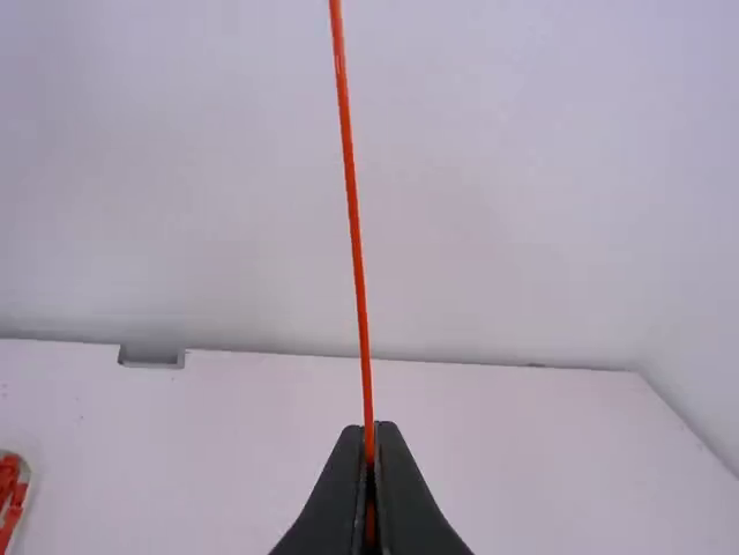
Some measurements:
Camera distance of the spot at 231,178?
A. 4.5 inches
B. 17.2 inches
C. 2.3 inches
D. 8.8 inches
B
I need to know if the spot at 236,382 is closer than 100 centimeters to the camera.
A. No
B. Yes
B
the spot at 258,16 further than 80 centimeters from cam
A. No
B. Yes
A
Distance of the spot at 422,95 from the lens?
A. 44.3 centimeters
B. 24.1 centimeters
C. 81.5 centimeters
A
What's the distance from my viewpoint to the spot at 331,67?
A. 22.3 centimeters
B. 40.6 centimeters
B
